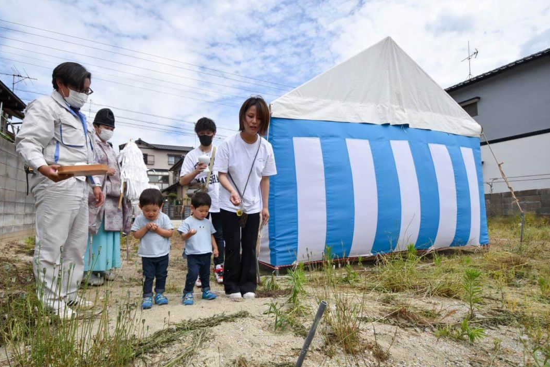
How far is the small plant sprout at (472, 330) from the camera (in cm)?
170.9
